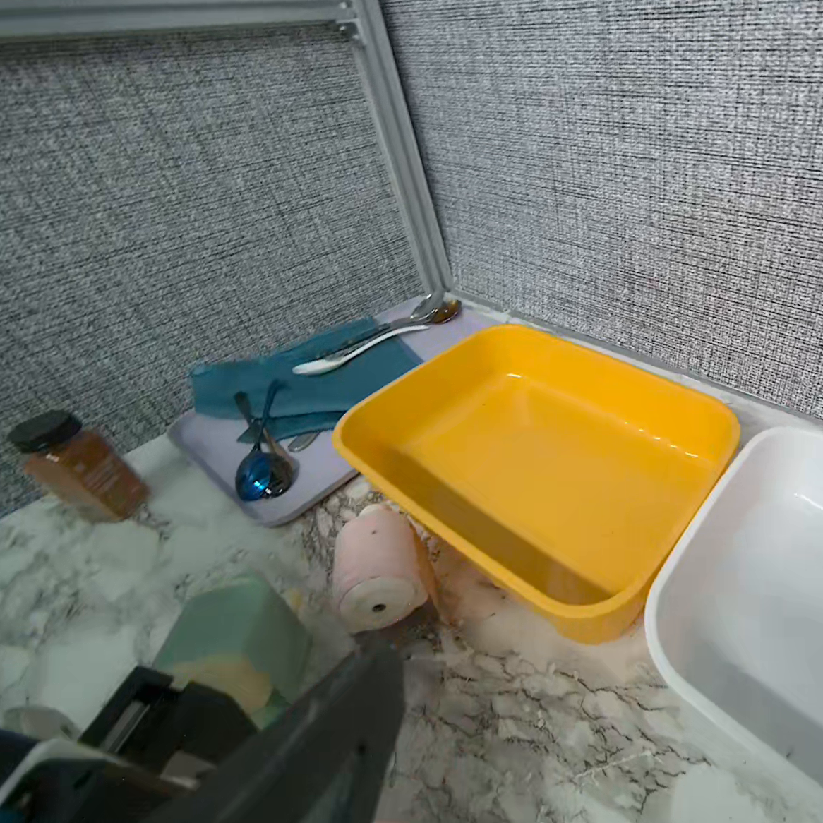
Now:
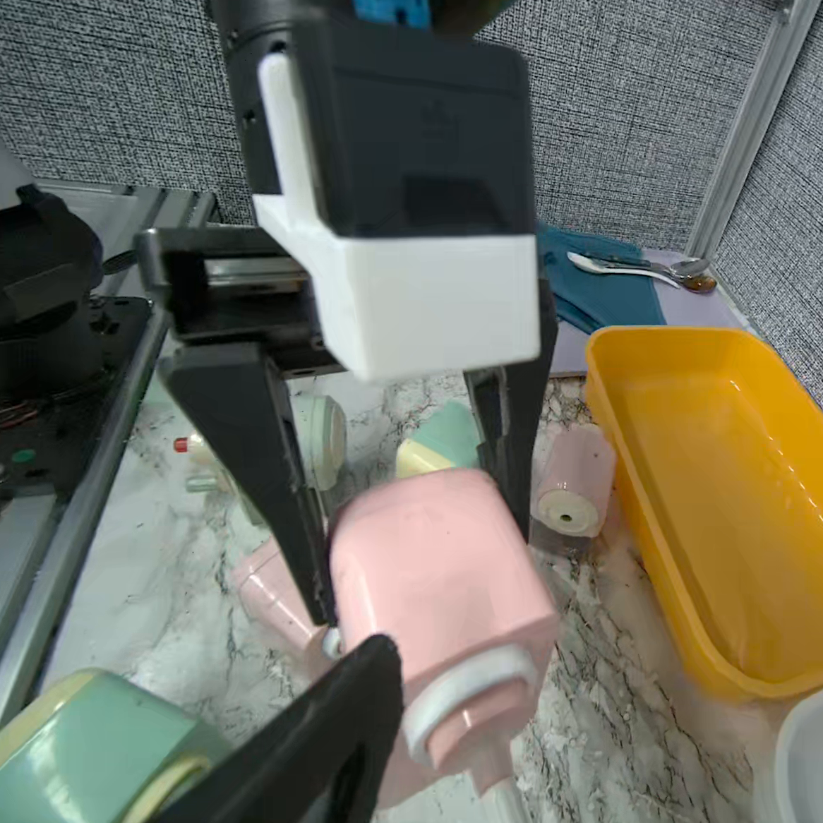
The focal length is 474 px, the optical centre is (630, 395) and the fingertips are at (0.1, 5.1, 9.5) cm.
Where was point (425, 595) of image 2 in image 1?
out of view
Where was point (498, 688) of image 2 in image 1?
out of view
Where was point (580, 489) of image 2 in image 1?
[375, 572]
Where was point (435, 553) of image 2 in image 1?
out of view
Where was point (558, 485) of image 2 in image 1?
[351, 585]
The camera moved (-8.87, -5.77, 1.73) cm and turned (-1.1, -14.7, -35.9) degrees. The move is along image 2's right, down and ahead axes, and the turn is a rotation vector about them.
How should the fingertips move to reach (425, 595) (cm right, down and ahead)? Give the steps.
Match in image 1: out of view, so can't triangulate
Depth by eye ≈ 12.7 cm
Right of the camera ≈ -5.5 cm
Down from the camera ≈ 5.0 cm
From the fingertips = (right, down, depth) - fingertips = (-5.5, 5.0, 12.7) - (0.1, 5.1, 9.5) = (-5.6, -0.1, 3.2) cm
Between the fingers? no
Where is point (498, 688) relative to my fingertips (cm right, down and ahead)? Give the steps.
Match in image 1: out of view, so can't triangulate
Depth by eye ≈ 12.3 cm
Right of the camera ≈ -3.4 cm
Down from the camera ≈ 7.1 cm
From the fingertips = (right, down, depth) - fingertips = (-3.4, 7.1, 12.3) - (0.1, 5.1, 9.5) = (-3.5, 2.0, 2.8) cm
Between the fingers? no
